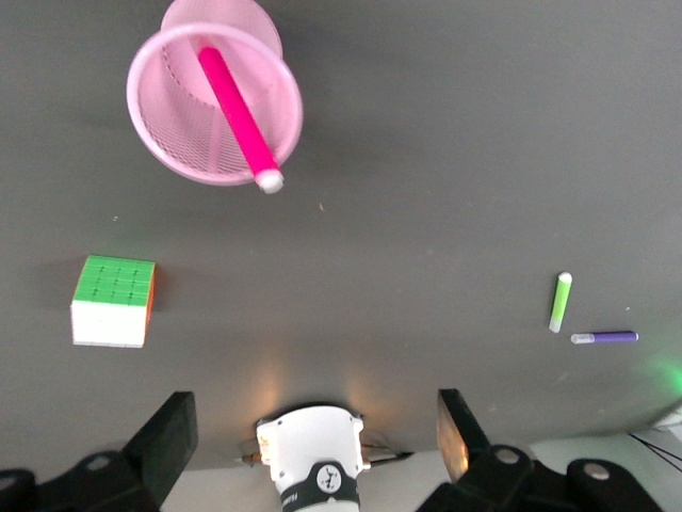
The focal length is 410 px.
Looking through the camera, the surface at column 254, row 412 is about 67.1 centimeters away.
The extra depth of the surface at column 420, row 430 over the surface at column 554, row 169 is 42.6 centimeters.
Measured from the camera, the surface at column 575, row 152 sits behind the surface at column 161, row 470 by 28.7 centimeters.
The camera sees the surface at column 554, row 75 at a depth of 34.9 centimeters.
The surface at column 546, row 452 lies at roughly 103.5 centimeters from the camera.
